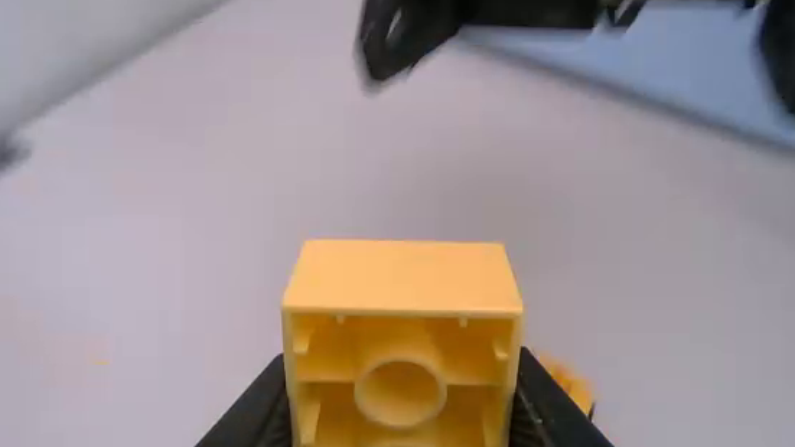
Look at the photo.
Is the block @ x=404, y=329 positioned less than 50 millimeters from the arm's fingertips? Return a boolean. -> true
